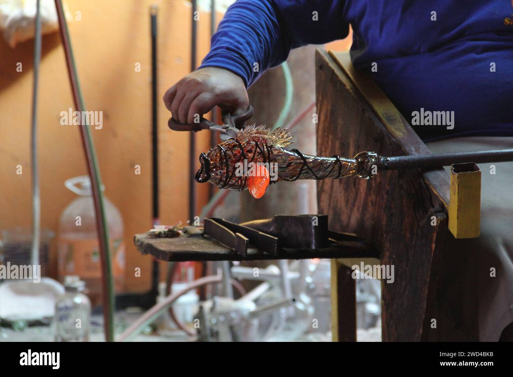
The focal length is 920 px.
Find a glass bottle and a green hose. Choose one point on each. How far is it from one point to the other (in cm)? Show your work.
Glass bottle: pixel (73, 312), depth ≈ 252.2 cm
Green hose: pixel (287, 97), depth ≈ 266.4 cm
Difference across the image ≈ 84.7 cm
Depth difference = 266.4 − 252.2 = 14.2 cm
Straight-line distance = √(difference across the image² + depth difference²) = √(84.7² + 14.2²) = 85.9 cm
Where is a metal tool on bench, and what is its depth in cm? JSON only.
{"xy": [276, 233], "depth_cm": 157.3}
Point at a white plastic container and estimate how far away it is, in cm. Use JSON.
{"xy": [87, 240], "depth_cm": 282.3}
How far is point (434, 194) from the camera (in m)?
1.51
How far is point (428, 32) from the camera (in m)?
1.67
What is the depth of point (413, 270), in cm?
154.2
